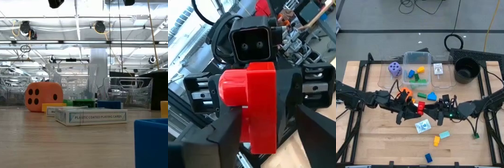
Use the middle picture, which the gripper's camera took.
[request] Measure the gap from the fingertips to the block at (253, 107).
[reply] 1.6 cm.
